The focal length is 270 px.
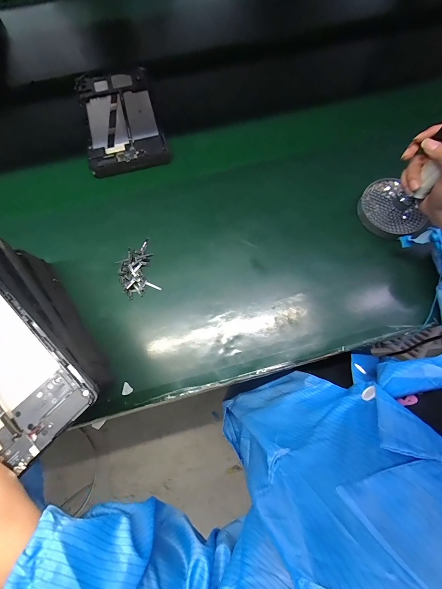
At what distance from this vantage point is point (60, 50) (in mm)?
1060

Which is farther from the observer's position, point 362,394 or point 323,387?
point 323,387

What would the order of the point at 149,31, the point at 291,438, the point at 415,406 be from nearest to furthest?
the point at 415,406
the point at 291,438
the point at 149,31

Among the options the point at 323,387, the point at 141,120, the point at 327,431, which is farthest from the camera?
the point at 141,120

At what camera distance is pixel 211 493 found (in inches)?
39.59

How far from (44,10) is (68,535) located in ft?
4.83

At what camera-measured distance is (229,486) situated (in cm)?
101.0

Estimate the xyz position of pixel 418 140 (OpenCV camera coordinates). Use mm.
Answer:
(261, -204, 356)

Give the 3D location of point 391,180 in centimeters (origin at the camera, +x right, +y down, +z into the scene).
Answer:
(31.1, -20.8, 48.9)

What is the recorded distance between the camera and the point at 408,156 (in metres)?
0.37

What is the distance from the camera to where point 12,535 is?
0.604 ft

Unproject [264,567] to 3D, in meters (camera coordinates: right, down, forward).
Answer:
(0.034, 0.213, 0.209)

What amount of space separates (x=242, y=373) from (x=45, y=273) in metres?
0.35

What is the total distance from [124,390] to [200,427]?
768 mm

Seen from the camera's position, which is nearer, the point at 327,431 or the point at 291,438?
the point at 327,431

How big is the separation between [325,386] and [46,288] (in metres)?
0.43

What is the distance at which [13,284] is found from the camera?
31.3 centimetres

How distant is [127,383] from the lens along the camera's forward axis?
1.387ft

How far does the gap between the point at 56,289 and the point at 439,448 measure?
1.577 ft

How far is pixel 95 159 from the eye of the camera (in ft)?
1.67

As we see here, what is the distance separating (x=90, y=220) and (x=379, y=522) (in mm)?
620

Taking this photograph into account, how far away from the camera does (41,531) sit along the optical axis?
187 millimetres

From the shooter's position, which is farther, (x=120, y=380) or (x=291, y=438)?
(x=120, y=380)
